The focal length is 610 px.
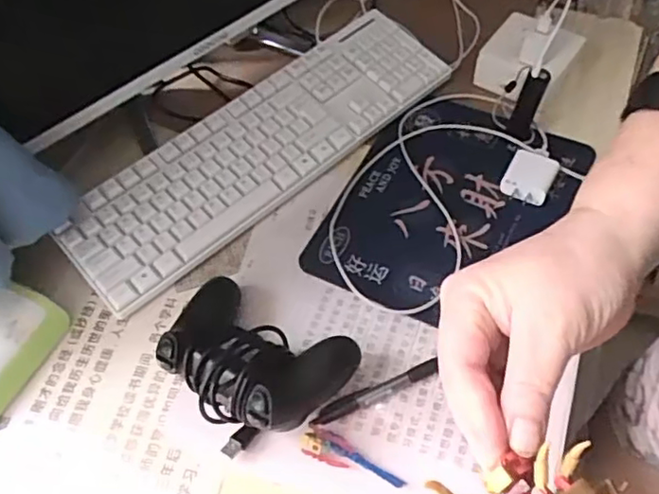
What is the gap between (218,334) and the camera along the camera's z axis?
471 millimetres

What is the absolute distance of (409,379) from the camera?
0.482 meters

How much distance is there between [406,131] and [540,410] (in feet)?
1.346

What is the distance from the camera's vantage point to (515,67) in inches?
24.19

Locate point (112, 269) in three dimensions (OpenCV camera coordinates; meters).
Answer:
(-0.190, 0.020, 0.536)

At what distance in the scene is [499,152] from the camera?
608mm

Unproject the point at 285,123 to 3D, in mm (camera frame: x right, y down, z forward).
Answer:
(-44, -123, 609)

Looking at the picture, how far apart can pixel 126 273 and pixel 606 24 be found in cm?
59.2

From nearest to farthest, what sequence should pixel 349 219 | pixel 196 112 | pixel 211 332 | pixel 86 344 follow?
pixel 211 332, pixel 86 344, pixel 349 219, pixel 196 112

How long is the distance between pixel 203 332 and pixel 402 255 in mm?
195

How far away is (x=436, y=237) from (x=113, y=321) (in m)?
0.299

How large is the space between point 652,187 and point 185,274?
0.393 meters

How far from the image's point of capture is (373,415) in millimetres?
473

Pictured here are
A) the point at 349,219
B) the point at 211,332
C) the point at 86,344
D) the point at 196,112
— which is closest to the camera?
the point at 211,332

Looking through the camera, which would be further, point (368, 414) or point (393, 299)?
point (393, 299)

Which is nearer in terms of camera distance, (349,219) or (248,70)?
(349,219)

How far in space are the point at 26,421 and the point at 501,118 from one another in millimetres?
526

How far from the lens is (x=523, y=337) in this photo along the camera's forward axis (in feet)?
0.891

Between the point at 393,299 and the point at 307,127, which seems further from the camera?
the point at 307,127

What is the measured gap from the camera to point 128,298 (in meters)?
0.526

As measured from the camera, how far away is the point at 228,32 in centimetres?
62.1

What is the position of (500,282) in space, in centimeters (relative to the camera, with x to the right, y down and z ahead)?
(8.0, 1.7, 28.6)

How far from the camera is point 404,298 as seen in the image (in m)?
0.530
